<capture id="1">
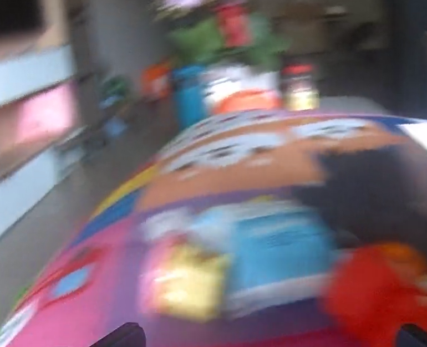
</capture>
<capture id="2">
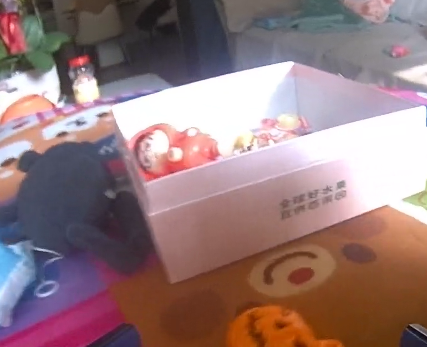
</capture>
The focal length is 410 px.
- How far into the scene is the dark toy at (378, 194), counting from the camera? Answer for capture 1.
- The depth of the dark toy at (378, 194) is 26.2 centimeters.
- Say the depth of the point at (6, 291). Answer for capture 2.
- The estimated depth of the point at (6, 291) from the camera is 22.8 centimeters.
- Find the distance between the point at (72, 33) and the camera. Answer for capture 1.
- The point at (72, 33) sits 261.0 centimeters from the camera.
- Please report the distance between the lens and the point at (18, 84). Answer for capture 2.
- Seen from the camera, the point at (18, 84) lies at a depth of 111.8 centimeters.
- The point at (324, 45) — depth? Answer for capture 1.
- The point at (324, 45) lies at roughly 381.4 centimeters from the camera.
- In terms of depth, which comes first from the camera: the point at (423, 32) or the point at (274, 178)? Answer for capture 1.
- Of the two, the point at (423, 32) and the point at (274, 178), the one nearest the camera is the point at (274, 178).
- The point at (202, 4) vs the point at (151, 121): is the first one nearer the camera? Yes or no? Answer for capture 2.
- No.
